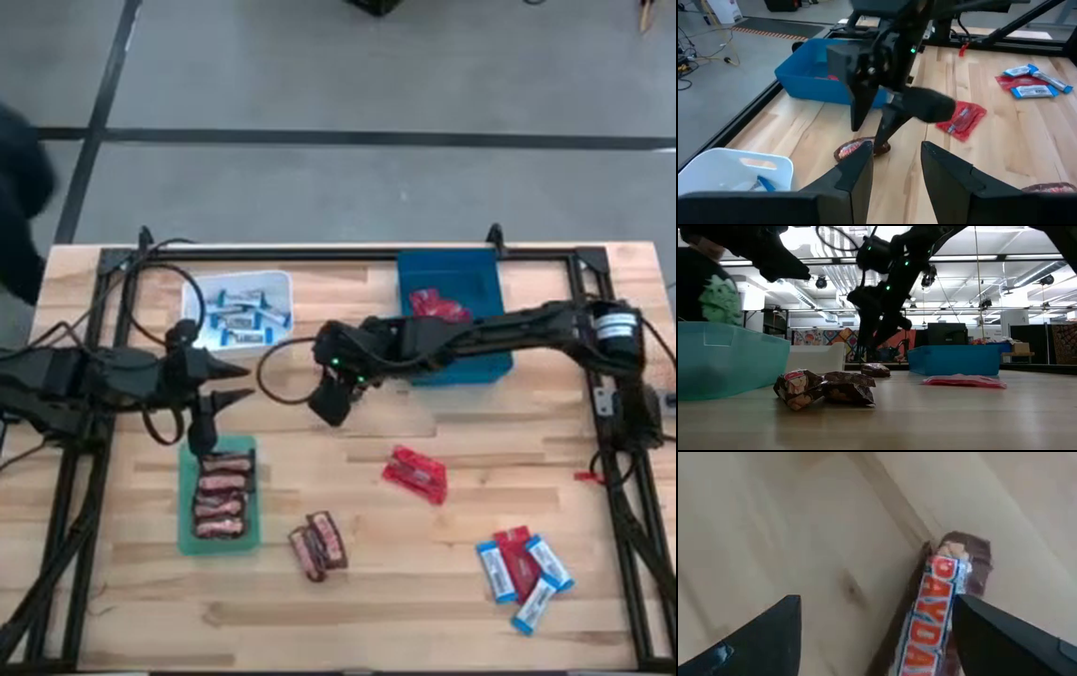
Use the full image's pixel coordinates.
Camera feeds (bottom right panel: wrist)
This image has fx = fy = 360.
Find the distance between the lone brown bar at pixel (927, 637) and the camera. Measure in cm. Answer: around 14.7cm
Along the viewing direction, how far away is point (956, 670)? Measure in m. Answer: around 0.149m
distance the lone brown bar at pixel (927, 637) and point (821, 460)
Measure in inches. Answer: around 4.1in
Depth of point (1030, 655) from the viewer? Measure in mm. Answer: around 72mm
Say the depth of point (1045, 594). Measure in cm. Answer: around 17.6cm
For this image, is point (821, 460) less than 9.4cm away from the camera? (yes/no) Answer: no
